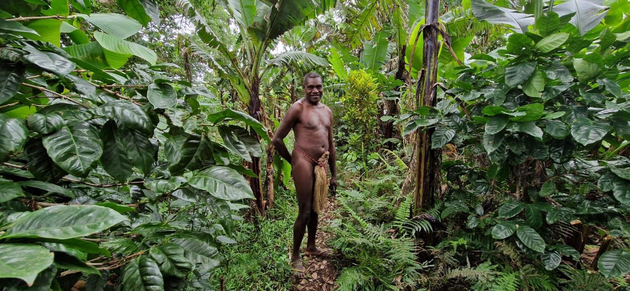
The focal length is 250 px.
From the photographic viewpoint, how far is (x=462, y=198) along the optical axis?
2.20 metres

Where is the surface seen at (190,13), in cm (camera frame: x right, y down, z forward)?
(-152, -162, 308)

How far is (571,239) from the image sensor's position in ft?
6.77

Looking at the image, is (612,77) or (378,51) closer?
(612,77)

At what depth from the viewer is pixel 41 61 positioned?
0.61m

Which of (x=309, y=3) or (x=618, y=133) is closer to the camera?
(x=618, y=133)

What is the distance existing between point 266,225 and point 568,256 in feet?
9.47

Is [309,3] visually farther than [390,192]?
No

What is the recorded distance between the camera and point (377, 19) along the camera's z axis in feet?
13.8

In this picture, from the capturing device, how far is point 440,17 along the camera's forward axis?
13.1 feet

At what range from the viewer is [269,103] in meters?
4.81

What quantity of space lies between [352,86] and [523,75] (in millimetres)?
3027

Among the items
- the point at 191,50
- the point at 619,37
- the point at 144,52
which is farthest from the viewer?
the point at 191,50

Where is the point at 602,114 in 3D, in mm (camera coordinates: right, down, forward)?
(1655, -177, 1451)

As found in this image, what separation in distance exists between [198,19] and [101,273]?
3.08 metres

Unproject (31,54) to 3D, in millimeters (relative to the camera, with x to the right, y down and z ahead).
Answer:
(-693, -224, 617)

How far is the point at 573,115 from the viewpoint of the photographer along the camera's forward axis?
57.4 inches

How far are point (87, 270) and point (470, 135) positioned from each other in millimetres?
2109

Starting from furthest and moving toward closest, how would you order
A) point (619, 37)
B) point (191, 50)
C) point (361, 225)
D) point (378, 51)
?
point (378, 51) > point (191, 50) > point (361, 225) > point (619, 37)

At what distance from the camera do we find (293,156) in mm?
2398

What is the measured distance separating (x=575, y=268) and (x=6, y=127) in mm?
3140

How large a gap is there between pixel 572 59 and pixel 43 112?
247cm

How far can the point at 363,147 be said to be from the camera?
16.1 feet
